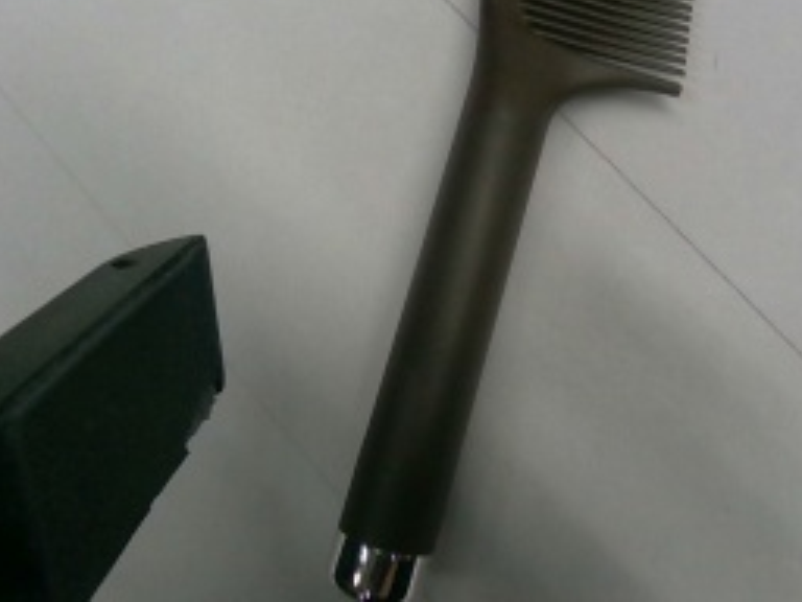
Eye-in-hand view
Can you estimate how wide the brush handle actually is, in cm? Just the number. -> 1.7
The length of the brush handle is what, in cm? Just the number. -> 9.2
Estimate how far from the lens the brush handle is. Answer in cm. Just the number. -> 13.1
